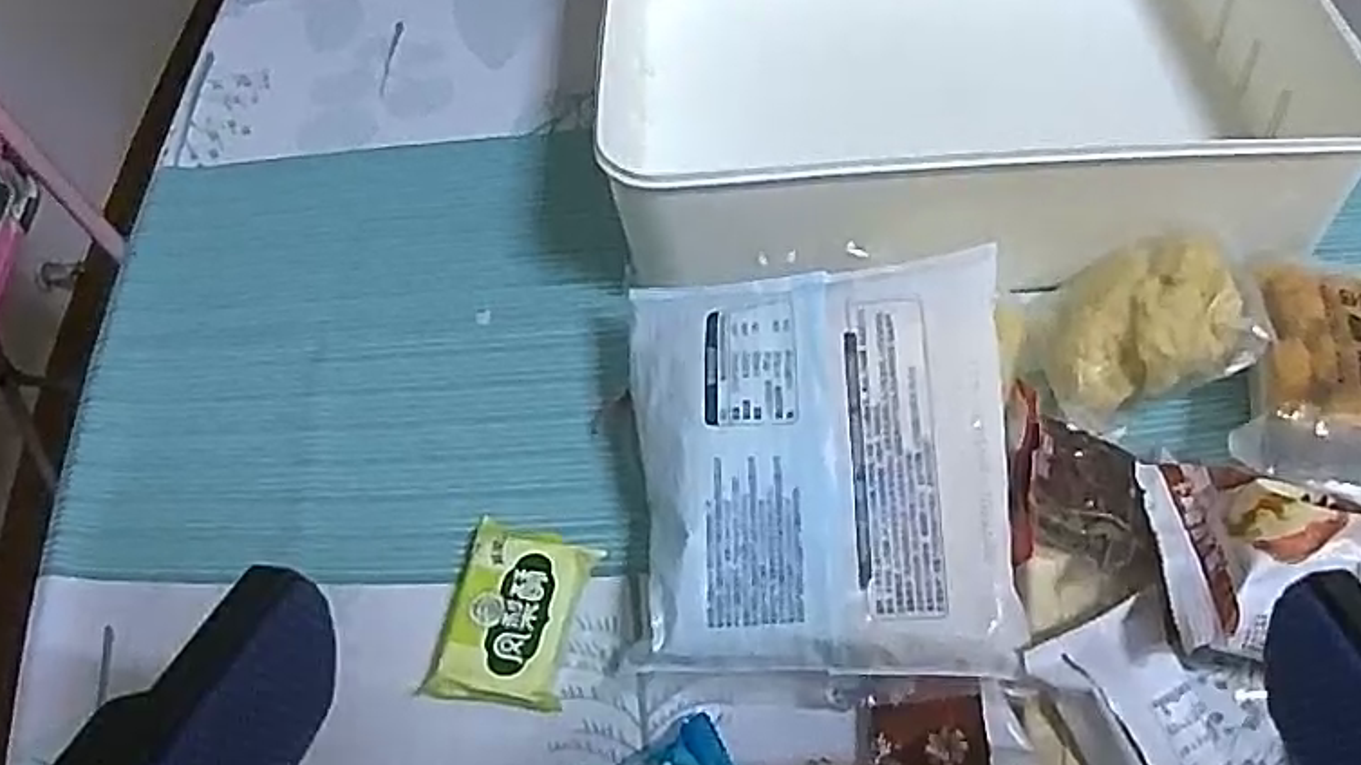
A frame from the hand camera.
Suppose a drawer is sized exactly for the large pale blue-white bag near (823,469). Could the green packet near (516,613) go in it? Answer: Yes.
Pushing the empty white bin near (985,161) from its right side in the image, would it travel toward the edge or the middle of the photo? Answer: The middle.
